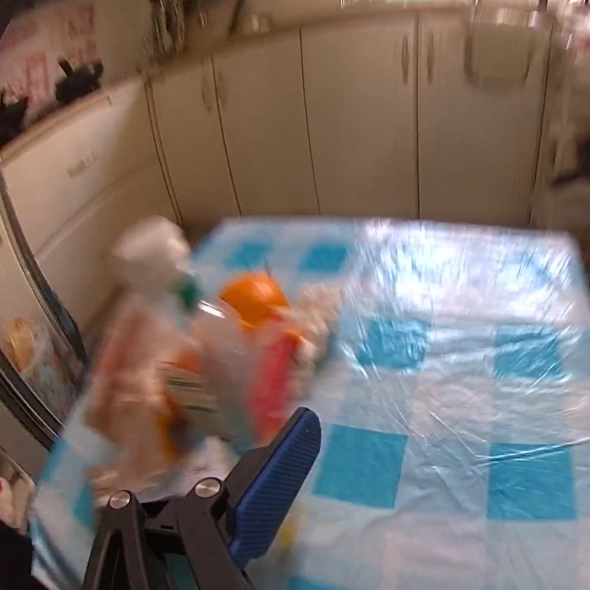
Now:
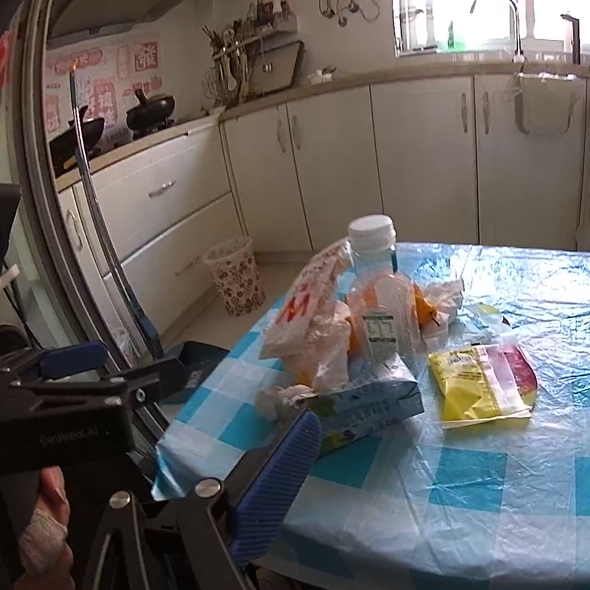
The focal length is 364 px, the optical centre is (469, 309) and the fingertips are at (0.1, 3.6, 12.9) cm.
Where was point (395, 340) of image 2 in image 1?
[218, 410]
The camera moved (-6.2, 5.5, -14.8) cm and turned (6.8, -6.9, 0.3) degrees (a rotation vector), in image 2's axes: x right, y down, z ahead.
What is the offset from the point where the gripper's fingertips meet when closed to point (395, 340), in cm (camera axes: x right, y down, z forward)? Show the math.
Same point in image 1: (218, 410)
Lens distortion: too large to triangulate
Estimated depth: about 33.5 cm
Right of the camera = (x - centre x) * depth / focal length = (395 - 469) * 33.5 / 364 = -6.8 cm
Down from the camera = (y - centre y) * depth / focal length = (340 - 309) * 33.5 / 364 = 2.9 cm
Offset = (right, down, depth) - fingertips = (-6.8, 2.9, 33.5) - (0.1, 3.6, 12.9) = (-6.9, -0.7, 20.6) cm
Between the fingers? no
